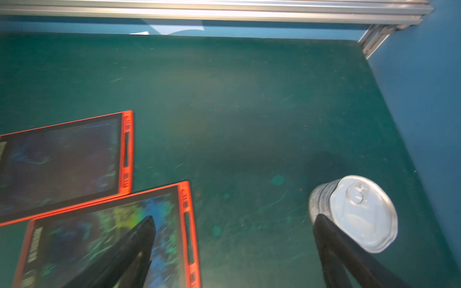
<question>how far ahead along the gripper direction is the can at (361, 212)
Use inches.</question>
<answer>2.9 in</answer>
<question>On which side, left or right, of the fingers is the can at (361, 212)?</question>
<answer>Right</answer>
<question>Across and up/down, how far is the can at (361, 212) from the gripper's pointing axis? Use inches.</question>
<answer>6.2 in right / 3.1 in down</answer>
